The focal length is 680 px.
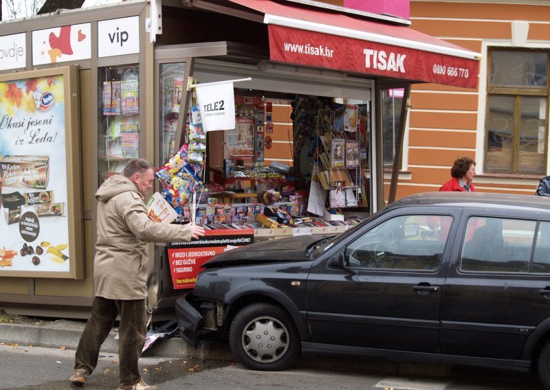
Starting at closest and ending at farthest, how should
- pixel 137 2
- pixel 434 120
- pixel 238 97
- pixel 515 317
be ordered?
1. pixel 515 317
2. pixel 137 2
3. pixel 238 97
4. pixel 434 120

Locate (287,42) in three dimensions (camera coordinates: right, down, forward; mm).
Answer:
(109, -1383, 6184)

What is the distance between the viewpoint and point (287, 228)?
7.88m

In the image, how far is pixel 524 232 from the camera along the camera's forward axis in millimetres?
5098

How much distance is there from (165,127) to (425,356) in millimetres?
3295

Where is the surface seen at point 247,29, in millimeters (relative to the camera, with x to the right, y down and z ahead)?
(-336, -1997, 8227)

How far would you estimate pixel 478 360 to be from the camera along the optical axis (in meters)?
5.14

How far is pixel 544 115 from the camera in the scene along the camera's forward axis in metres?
12.3

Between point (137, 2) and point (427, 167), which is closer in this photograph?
point (137, 2)

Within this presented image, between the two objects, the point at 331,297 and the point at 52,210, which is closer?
the point at 331,297

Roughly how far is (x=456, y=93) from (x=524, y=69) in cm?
132

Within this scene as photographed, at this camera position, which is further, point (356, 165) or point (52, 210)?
point (356, 165)

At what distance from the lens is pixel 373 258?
5.43 metres

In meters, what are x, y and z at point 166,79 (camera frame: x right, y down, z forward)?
(-1.07, -1.13, 6.66)

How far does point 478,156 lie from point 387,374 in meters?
7.21

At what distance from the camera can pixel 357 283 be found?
17.7ft

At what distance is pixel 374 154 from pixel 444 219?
4.04 metres

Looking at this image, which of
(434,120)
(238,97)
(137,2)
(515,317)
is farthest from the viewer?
(434,120)

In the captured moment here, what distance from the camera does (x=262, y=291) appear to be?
5633mm

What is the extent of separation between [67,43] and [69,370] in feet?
10.9

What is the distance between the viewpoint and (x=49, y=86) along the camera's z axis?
7078 mm

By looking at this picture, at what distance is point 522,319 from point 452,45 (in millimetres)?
4299

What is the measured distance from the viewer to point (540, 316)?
4.91 metres
